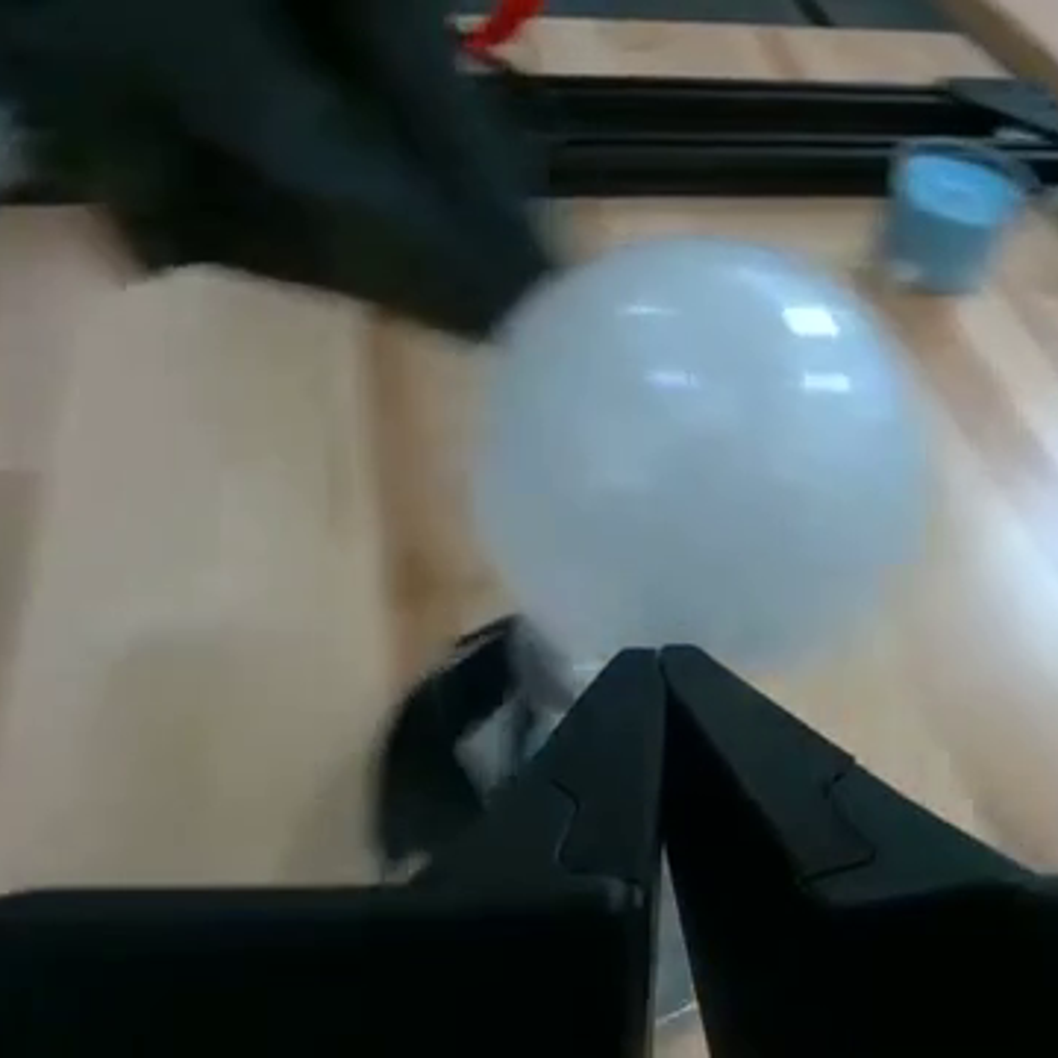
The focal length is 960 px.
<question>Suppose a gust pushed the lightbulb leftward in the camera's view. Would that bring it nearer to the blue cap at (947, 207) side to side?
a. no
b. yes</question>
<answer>a. no</answer>
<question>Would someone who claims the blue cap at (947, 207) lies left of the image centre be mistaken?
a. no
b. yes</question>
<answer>b. yes</answer>
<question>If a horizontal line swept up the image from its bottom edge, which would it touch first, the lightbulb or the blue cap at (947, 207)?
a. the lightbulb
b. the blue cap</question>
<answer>a. the lightbulb</answer>
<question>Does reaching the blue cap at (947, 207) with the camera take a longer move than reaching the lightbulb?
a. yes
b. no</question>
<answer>a. yes</answer>
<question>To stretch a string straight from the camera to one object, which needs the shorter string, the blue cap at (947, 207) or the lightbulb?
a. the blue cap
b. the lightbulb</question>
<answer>b. the lightbulb</answer>
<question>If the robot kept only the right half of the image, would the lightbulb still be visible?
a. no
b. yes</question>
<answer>b. yes</answer>
